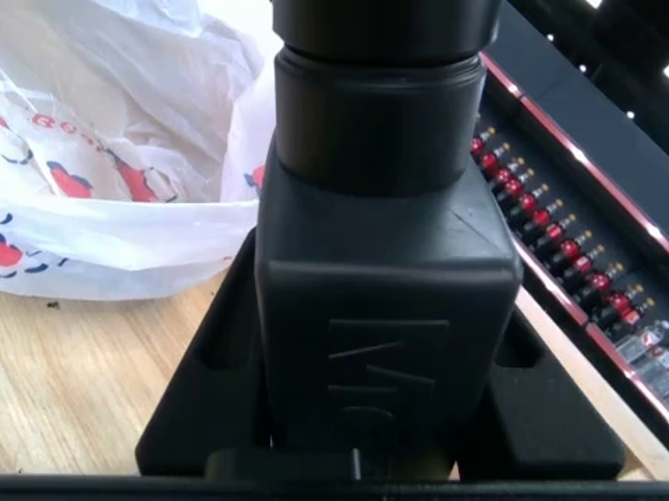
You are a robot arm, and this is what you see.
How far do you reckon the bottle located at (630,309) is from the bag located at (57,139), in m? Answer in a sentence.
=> I get 1.91 m.
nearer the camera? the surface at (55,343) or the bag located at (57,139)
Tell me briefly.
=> Looks like the surface at (55,343).
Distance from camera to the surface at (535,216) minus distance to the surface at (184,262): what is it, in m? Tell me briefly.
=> 1.59 m farther.
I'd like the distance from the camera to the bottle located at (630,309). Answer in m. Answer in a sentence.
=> I'd say 1.70 m.
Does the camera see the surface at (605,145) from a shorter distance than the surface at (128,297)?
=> Nope
